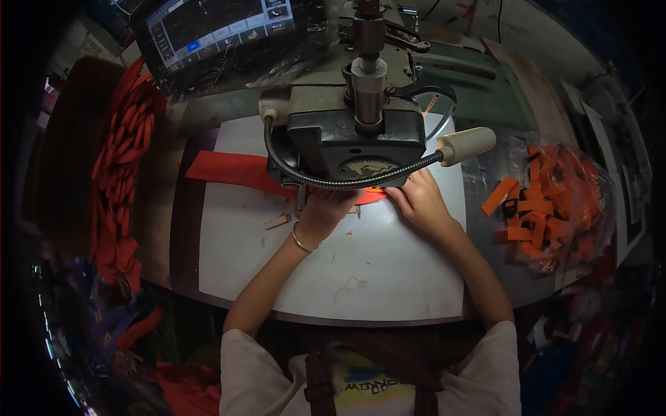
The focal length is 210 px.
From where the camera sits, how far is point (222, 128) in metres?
0.434

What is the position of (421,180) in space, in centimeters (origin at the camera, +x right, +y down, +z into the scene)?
(12.4, -4.6, 31.1)

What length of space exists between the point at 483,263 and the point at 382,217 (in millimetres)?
195

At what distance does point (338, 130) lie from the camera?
0.145 m

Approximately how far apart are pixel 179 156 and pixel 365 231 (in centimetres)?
51.9

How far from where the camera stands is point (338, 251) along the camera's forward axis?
14.22 inches

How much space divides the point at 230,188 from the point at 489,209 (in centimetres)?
52.5

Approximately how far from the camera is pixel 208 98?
457 millimetres

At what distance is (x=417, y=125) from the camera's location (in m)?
0.143

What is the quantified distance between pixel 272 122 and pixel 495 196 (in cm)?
40.1

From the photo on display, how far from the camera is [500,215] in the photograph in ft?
1.154

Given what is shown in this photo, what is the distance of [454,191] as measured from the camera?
0.355 m

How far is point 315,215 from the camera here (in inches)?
12.05

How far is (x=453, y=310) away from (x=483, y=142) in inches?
11.84

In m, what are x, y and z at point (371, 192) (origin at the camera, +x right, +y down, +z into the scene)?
(0.051, -0.028, 0.355)

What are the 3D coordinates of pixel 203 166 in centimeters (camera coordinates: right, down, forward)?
(-30.2, -9.5, 38.9)

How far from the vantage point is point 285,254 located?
0.324 metres
